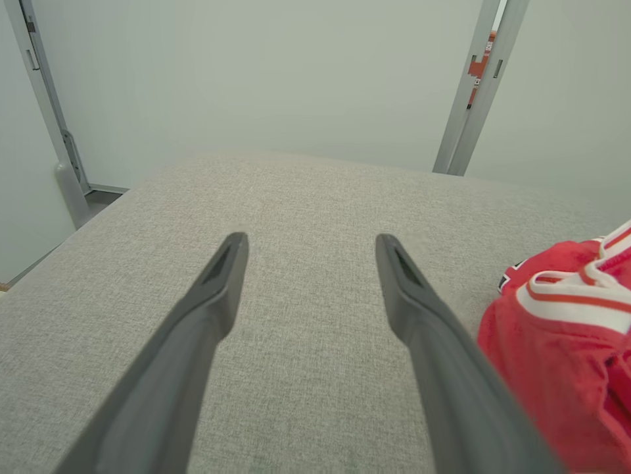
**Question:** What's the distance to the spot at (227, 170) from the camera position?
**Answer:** 42.3 cm from the camera.

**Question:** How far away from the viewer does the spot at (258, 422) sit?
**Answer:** Roughly 18.0 cm from the viewpoint.

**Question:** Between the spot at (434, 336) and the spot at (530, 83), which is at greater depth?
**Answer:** The spot at (530, 83) lies farther out.

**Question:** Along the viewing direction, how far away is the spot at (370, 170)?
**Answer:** It's roughly 45.4 cm from the lens.

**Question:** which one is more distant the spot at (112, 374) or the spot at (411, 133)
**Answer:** Probably the spot at (411, 133).

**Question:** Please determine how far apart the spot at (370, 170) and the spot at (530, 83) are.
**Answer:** Estimated: 46.5 cm.

